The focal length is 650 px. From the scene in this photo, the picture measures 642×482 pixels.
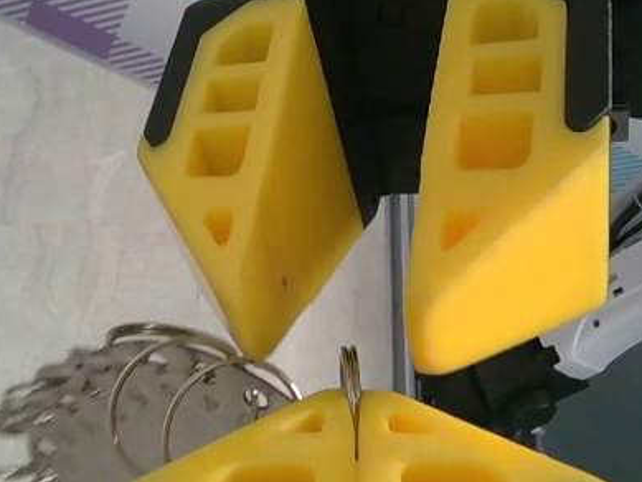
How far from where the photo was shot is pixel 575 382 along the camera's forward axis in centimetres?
47.9

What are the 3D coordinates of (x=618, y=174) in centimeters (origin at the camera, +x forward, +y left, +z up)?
(77.6, -36.6, 8.2)

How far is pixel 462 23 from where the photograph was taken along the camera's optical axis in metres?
0.100

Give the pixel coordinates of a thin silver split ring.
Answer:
(352, 370)

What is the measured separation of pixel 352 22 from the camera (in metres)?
0.140

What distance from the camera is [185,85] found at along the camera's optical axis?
0.114 metres

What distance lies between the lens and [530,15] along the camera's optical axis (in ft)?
0.322

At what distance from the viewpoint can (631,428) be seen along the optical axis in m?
0.715

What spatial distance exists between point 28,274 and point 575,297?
1.474 ft

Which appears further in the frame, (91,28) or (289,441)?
(91,28)

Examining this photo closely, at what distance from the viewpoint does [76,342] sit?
46.1 cm

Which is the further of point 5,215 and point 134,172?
point 134,172

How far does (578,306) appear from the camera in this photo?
96mm

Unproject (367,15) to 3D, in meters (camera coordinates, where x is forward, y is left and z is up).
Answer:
(0.138, -0.010, 0.049)

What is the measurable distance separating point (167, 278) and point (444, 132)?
1.511ft

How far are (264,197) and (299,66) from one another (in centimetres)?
2.8

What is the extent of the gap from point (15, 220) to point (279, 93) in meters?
0.442

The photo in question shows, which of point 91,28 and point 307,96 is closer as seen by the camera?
point 307,96
